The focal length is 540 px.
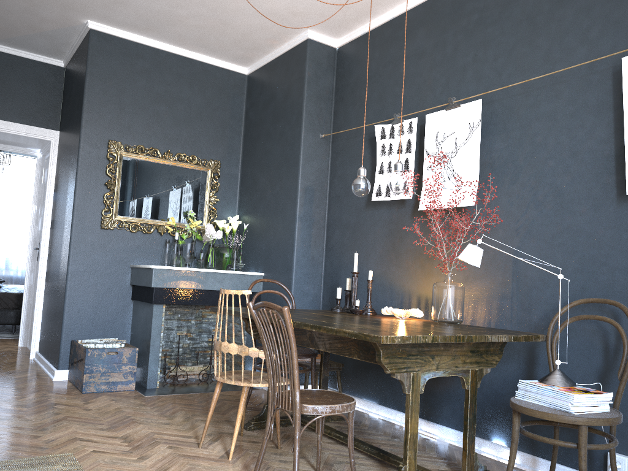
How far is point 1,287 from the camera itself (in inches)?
281

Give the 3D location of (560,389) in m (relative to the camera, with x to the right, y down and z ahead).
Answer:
(1.04, 0.61, 2.29)

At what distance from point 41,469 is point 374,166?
2.89 m

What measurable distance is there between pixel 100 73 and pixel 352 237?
2.58m

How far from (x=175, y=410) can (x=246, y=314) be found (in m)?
1.13

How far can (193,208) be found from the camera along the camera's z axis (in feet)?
16.7

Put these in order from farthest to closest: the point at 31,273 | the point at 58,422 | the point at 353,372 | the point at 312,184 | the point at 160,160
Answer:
1. the point at 31,273
2. the point at 160,160
3. the point at 312,184
4. the point at 353,372
5. the point at 58,422

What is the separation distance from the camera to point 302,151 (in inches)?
177

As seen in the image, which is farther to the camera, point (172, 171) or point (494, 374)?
point (172, 171)

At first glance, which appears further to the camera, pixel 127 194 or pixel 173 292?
pixel 127 194

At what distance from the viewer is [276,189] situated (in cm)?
476

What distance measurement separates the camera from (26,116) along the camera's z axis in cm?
535

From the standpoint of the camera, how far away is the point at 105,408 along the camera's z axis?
358cm

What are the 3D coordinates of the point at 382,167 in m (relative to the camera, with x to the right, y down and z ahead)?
(0.49, -0.56, 3.93)

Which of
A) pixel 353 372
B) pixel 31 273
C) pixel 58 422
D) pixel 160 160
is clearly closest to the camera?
pixel 58 422

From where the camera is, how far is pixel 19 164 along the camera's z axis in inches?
368

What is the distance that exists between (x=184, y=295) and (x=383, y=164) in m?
1.91

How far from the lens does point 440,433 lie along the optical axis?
3354mm

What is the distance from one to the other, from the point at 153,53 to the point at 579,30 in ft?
11.7

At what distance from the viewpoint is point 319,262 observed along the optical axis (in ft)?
14.9

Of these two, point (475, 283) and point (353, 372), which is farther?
point (353, 372)

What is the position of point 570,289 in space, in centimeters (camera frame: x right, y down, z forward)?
(131, 23, 277)

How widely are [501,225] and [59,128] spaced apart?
4.47 meters
